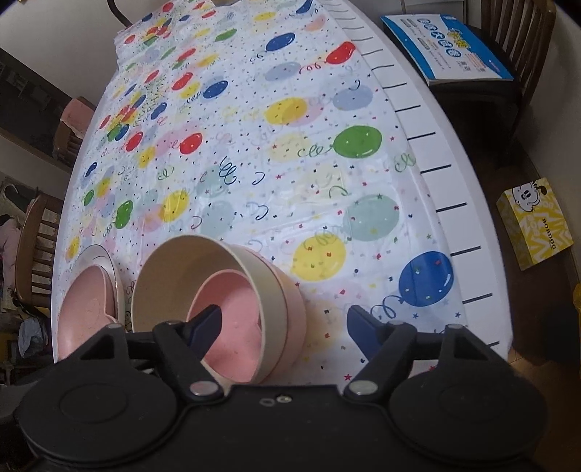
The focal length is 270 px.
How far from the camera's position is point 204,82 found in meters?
0.39

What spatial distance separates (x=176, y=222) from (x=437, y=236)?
0.28 m

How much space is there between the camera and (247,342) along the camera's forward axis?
18.2cm

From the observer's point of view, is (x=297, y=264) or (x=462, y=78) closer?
(x=297, y=264)

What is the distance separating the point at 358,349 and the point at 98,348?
17.6 cm

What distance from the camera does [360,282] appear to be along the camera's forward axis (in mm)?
207

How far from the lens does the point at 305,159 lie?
0.850ft

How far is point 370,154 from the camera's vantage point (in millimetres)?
231

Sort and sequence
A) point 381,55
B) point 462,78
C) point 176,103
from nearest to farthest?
point 381,55
point 176,103
point 462,78

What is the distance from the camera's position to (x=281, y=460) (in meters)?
0.04

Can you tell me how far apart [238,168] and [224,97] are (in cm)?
14.7

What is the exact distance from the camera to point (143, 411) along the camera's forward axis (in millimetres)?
44

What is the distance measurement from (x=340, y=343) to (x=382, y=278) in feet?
0.20

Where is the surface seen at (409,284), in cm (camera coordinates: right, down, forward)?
(9.5, 2.8, 19.0)

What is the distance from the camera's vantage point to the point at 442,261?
0.18 metres

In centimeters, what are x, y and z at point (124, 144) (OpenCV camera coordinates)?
(-32.0, -20.5, 44.3)

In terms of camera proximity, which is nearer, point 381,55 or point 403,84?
point 403,84

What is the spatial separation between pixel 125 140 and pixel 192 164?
10.11 inches

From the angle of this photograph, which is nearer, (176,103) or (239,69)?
(239,69)

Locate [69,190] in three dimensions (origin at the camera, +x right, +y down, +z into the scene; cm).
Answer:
(-56.6, -14.9, 53.4)

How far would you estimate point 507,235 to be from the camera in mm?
734

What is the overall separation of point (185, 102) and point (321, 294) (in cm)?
38.8

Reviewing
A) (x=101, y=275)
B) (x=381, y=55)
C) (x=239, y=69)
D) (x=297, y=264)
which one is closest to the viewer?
(x=297, y=264)
